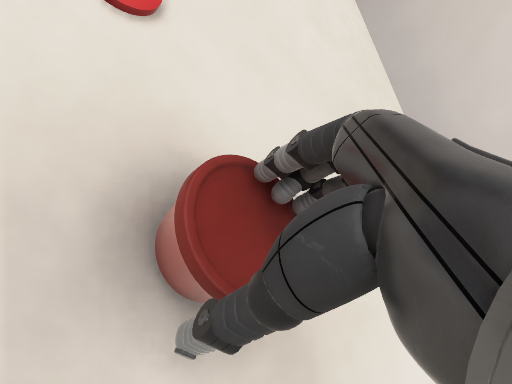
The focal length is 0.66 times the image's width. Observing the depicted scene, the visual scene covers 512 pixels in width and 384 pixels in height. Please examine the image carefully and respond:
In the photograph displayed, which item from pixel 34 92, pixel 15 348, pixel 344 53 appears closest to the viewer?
pixel 15 348

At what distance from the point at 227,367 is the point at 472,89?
0.655m

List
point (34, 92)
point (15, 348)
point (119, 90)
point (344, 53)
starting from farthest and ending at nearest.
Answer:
point (344, 53), point (119, 90), point (34, 92), point (15, 348)

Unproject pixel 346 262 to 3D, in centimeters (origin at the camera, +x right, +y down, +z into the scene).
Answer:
(2.0, 1.6, 7.6)

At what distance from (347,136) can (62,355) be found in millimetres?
143

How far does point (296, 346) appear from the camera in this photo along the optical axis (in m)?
0.227

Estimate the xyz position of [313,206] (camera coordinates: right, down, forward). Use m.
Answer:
(0.014, 0.004, 0.085)

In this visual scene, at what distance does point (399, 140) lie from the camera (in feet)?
0.274

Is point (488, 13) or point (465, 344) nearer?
point (465, 344)

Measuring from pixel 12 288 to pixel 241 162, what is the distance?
0.116 m

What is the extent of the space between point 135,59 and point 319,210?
0.198m

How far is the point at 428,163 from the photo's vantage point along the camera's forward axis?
7.0 cm

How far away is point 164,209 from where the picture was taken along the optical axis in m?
0.200

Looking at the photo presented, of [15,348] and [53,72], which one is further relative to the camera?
[53,72]

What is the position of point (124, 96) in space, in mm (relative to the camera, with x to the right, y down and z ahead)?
(-81, -59, 211)

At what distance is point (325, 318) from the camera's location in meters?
0.255

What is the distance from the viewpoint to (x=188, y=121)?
0.782 feet

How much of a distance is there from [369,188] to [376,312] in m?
0.258

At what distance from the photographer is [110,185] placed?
184 millimetres

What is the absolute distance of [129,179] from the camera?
19.2 cm

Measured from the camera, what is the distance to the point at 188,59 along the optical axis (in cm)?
26.2

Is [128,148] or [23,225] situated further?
[128,148]

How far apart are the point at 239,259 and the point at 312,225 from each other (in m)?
0.085
